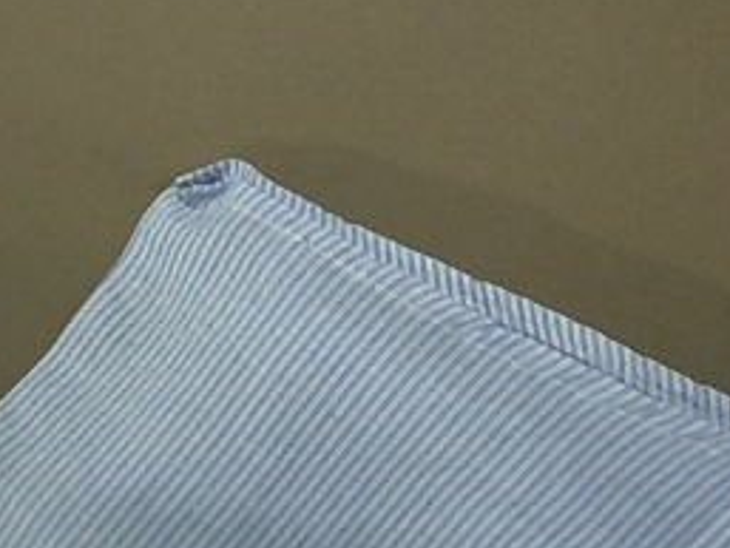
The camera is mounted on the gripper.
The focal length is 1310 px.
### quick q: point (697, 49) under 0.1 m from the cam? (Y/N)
N

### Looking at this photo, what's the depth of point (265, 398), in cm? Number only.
29.4

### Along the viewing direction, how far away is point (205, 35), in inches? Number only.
12.0

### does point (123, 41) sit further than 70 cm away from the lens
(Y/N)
N

